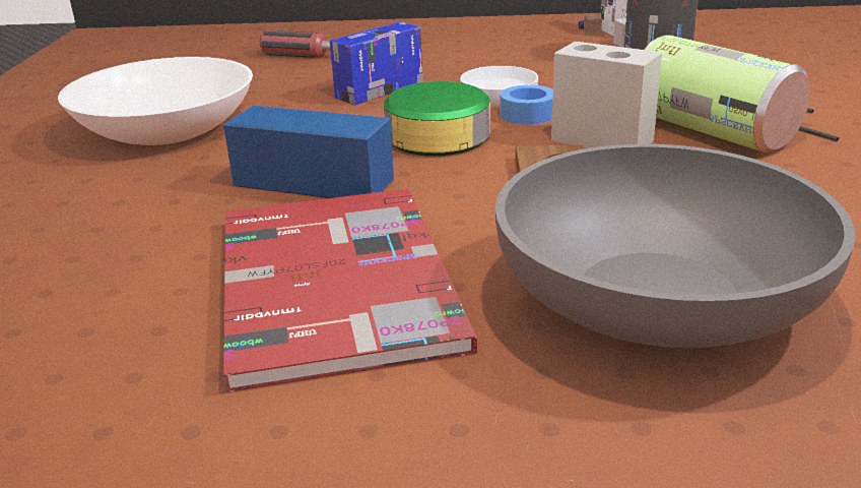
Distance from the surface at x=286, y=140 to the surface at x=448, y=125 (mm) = 127
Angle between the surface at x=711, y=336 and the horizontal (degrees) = 65
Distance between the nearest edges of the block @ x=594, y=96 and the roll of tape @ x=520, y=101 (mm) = 21
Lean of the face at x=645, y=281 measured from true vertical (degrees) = 90
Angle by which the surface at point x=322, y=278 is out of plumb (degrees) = 90
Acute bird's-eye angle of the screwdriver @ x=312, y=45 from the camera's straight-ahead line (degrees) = 71
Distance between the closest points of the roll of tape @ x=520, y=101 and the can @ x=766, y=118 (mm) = 62
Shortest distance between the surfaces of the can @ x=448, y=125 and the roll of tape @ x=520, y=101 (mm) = 24
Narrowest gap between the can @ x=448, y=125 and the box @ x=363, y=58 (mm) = 71
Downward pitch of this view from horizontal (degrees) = 29
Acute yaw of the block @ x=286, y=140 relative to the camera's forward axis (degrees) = 69
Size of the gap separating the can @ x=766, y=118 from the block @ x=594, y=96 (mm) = 17
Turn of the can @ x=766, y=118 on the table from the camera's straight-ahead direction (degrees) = 36
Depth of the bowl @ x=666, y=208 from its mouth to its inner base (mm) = 50
